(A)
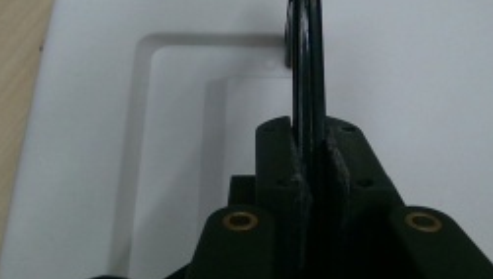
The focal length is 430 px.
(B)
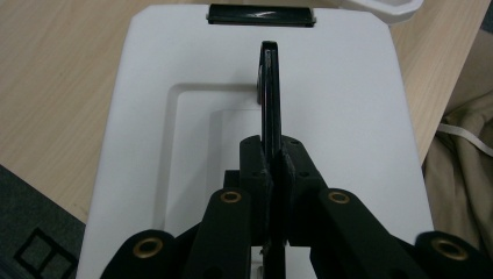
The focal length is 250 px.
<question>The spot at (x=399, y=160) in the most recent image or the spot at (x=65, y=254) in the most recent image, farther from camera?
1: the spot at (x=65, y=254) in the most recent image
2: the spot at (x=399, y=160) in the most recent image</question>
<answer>1</answer>
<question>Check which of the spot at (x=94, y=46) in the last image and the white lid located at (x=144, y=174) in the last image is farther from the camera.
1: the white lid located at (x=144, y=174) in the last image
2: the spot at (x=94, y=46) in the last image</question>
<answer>2</answer>
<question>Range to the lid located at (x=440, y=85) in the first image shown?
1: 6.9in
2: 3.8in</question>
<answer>1</answer>
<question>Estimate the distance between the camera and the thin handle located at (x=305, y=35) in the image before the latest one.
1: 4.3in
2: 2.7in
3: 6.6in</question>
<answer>1</answer>
